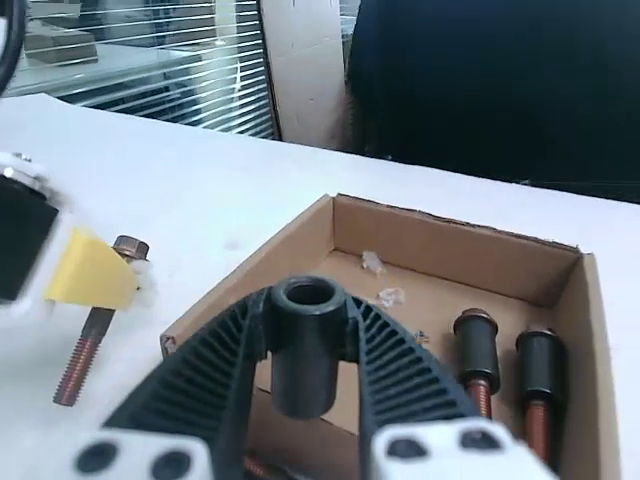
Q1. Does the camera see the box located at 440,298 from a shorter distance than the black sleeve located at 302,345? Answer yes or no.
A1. No

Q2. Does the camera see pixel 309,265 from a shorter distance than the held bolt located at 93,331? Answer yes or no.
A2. No

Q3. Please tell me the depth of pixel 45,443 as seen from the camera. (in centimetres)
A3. Approximately 20 cm.

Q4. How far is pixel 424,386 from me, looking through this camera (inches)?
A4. The camera is 4 in from pixel 424,386.

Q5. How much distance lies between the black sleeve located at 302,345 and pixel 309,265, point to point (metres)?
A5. Around 0.18 m, point to point.

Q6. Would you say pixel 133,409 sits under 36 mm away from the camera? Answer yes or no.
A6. No

